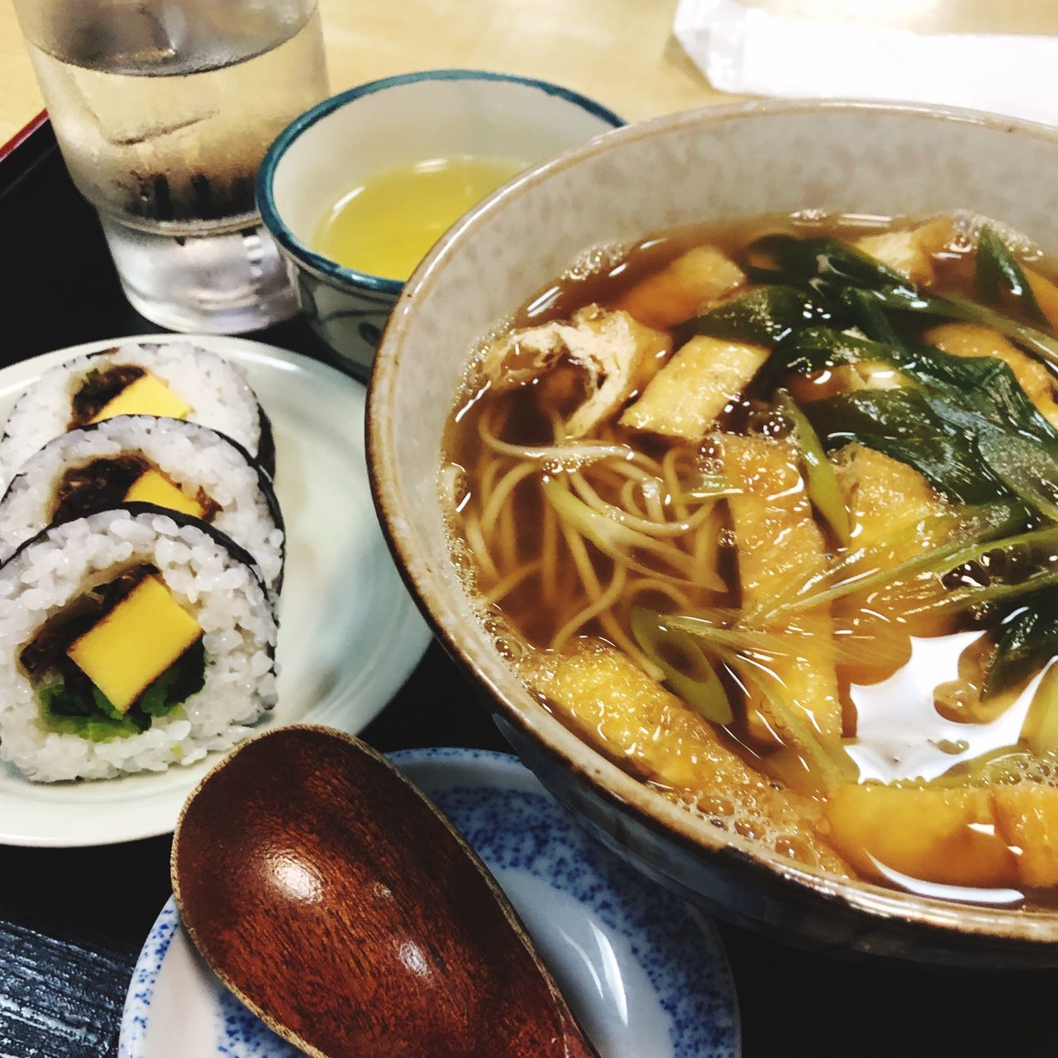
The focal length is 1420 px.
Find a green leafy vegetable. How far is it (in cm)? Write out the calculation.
Pixel: (909, 438)
Edges: (813, 402), (1008, 491)
Apparent size = √((1008 − 813)² + (491 − 402)²) = 214 px
Actual size ≈ 4.0 cm
Distance from the camera = focal length × actual size / apparent size = 1420 × 4.0 / 214 = 26.5 cm
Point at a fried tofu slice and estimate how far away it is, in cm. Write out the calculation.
Pixel: (673, 748)
Edges: (533, 656), (845, 869)
Apparent size = √((845 − 533)² + (869 − 656)²) = 378 px
Actual size ≈ 6.0 cm
Distance from the camera = focal length × actual size / apparent size = 1420 × 6.0 / 378 = 22.5 cm
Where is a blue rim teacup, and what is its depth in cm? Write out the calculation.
Pixel: (397, 143)
Edges: (286, 257), (530, 79)
Apparent size = √((530 − 286)² + (257 − 79)²) = 302 px
Actual size ≈ 7.4 cm
Distance from the camera = focal length × actual size / apparent size = 1420 × 7.4 / 302 = 34.8 cm
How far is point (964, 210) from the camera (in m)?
0.294
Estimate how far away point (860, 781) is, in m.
0.230
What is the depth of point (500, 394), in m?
0.273
